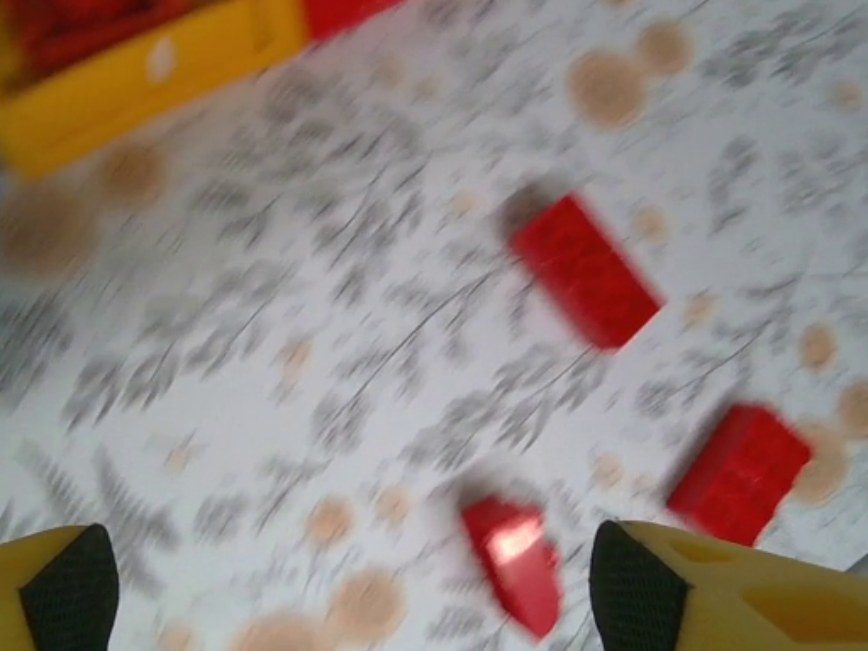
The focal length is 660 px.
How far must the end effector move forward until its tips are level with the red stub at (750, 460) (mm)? 159
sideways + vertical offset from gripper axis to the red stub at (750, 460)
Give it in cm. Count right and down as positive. 17.6, 11.0
